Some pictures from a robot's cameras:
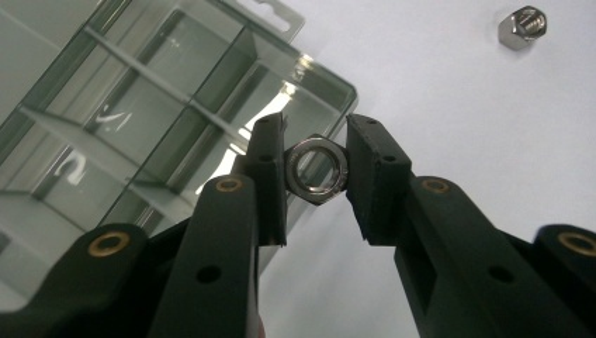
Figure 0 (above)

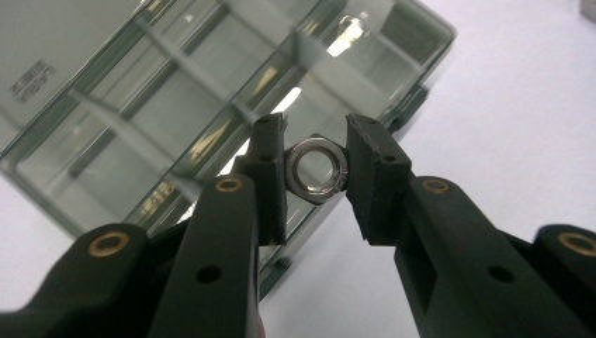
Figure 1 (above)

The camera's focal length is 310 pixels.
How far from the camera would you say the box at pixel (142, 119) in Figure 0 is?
Looks like 18.4 centimetres.
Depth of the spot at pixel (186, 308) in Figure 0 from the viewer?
About 4.8 centimetres from the camera.
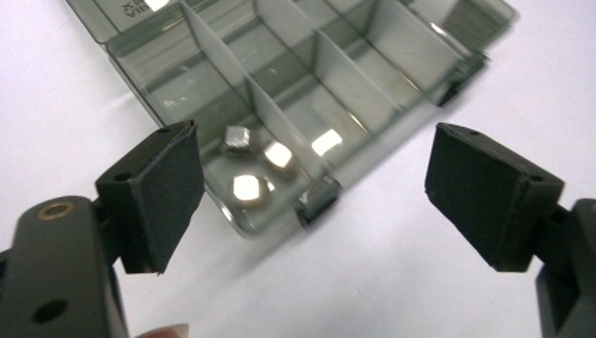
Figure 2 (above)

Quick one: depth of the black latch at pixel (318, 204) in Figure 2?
The depth is 15.8 centimetres.
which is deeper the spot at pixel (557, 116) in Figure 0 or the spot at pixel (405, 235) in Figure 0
The spot at pixel (557, 116) in Figure 0 is the farther one.
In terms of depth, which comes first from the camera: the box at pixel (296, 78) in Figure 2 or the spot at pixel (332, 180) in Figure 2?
The spot at pixel (332, 180) in Figure 2 is closer.
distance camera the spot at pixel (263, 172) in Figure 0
Around 8.4 centimetres.
